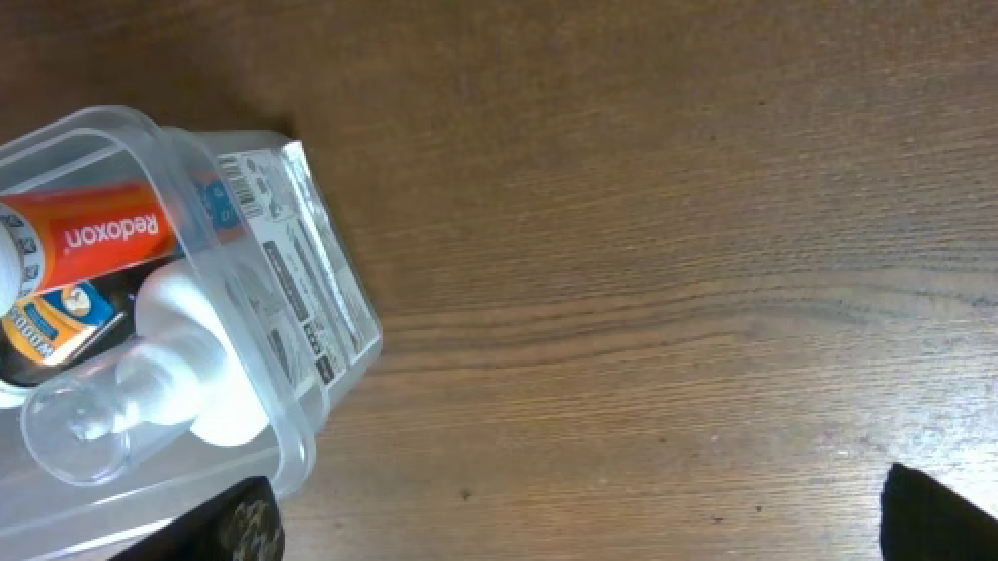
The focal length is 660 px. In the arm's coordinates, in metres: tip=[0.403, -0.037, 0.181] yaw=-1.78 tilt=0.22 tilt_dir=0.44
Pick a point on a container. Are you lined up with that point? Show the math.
Container: pixel (262, 201)
Where the gripper would land: (617, 244)
Gap right in the image: about -0.129 m
Gap up in the image: about 0.023 m
Image right, in the arm's axes = (cos(yaw), sin(yaw)) = (cos(-1.78), sin(-1.78)) = (-0.208, -0.978)
Image up, in the arm's axes = (-sin(yaw), cos(yaw)) = (0.978, -0.208)
Move = gap right * image right + gap up * image up = -0.129 * (-0.208, -0.978) + 0.023 * (0.978, -0.208) = (0.049, 0.121) m
Target = tip + move = (0.403, -0.037) + (0.049, 0.121) = (0.452, 0.084) m
Length of the move = sqrt(0.049^2 + 0.121^2) = 0.131 m
Lined up (within 0.02 m)? 0.131 >= 0.02, so no
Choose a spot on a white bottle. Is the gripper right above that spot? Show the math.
White bottle: pixel (162, 387)
Where the gripper would land: (617, 244)
Gap right in the image: about -0.121 m
Gap up in the image: about -0.019 m
Image right, in the arm's axes = (cos(yaw), sin(yaw)) = (cos(-1.78), sin(-1.78)) = (-0.208, -0.978)
Image up, in the arm's axes = (-sin(yaw), cos(yaw)) = (0.978, -0.208)
Move = gap right * image right + gap up * image up = -0.121 * (-0.208, -0.978) + (-0.019) * (0.978, -0.208) = (0.007, 0.122) m
Target = tip + move = (0.403, -0.037) + (0.007, 0.122) = (0.410, 0.085) m
Length of the move = sqrt(0.007^2 + 0.122^2) = 0.122 m
Lined up (within 0.02 m)? 0.122 >= 0.02, so no
